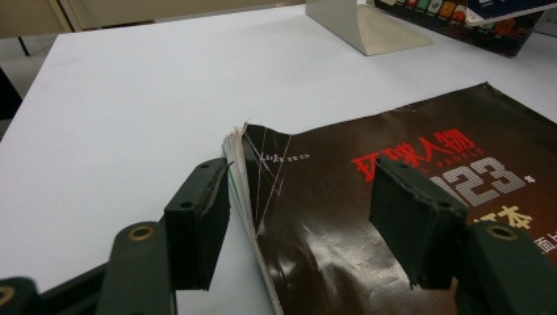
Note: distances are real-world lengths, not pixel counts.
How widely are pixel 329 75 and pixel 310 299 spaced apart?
7.40 inches

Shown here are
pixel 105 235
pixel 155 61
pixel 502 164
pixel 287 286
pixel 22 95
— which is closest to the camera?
pixel 287 286

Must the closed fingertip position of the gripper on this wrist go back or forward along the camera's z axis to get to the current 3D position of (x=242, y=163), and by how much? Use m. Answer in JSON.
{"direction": "forward", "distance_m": 0.019}

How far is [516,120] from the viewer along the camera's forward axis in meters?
0.191

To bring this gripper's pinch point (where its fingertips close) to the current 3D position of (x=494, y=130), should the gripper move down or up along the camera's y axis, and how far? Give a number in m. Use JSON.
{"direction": "up", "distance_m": 0.025}

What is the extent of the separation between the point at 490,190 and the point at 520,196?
0.014 metres

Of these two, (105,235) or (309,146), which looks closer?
(105,235)

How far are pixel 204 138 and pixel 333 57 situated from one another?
15.4cm

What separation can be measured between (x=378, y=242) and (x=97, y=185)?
0.151 m

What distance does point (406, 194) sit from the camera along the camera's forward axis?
0.253ft

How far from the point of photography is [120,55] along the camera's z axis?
27.8 centimetres

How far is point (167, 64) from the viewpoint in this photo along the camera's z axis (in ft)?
0.862

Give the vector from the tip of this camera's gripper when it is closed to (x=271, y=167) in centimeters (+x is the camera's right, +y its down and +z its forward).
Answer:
(-1.3, -0.3, 3.3)

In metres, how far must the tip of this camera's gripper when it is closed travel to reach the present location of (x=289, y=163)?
0.043

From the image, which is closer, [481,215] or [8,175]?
[481,215]

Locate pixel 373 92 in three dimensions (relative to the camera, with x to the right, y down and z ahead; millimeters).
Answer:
(75, -51, 223)

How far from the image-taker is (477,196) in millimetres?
144

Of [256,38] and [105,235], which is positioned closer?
[105,235]

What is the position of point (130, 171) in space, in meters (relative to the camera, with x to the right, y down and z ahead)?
(-0.087, 0.008, 0.167)

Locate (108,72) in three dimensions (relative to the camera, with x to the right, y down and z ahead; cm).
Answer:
(-15.2, -7.6, 25.3)

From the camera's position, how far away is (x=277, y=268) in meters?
0.111

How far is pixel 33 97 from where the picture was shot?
227 millimetres

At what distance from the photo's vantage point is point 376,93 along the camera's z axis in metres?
0.222

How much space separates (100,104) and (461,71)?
300 mm

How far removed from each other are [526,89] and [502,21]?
0.084 metres

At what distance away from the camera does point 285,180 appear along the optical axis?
146 mm

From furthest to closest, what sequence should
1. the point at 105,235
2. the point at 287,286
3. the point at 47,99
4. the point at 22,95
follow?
the point at 22,95 > the point at 47,99 > the point at 105,235 > the point at 287,286
